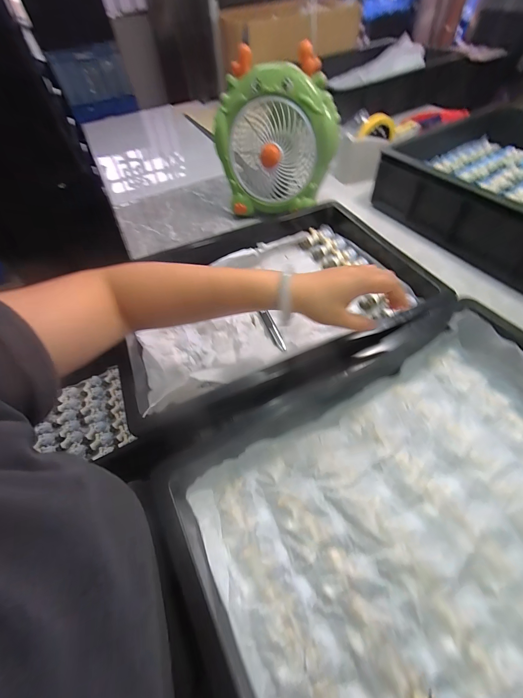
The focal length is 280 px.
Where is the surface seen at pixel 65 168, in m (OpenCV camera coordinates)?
(-0.621, -0.573, 0.900)

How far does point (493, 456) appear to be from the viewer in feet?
1.024

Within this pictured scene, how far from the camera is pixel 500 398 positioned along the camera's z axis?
0.350 m

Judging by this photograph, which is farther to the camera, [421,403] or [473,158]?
[473,158]

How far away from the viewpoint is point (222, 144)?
57.2 centimetres

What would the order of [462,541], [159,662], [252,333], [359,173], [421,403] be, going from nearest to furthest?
[159,662] < [462,541] < [421,403] < [252,333] < [359,173]

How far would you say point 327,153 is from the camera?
54.7cm

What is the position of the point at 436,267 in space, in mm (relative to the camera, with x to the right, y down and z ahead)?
(334, -155, 540)

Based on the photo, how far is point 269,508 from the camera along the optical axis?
303 millimetres

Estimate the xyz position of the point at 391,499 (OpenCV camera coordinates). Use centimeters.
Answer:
(13.5, 15.6, 29.4)

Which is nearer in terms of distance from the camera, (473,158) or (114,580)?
(114,580)

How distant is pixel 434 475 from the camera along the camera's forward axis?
0.996 ft

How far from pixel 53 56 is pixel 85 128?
575 mm

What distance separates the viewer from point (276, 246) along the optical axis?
20.68 inches

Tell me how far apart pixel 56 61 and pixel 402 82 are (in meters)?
1.640

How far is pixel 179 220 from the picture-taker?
69.3cm

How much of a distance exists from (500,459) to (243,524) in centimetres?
28.6

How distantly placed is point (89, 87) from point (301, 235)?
178.5cm

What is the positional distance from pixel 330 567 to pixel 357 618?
39 millimetres

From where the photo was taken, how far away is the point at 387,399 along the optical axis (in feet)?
1.169

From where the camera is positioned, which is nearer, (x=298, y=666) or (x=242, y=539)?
(x=298, y=666)

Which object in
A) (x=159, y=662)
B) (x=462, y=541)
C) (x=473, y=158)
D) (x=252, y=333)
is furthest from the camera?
(x=473, y=158)

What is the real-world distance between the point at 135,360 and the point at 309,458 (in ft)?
0.920
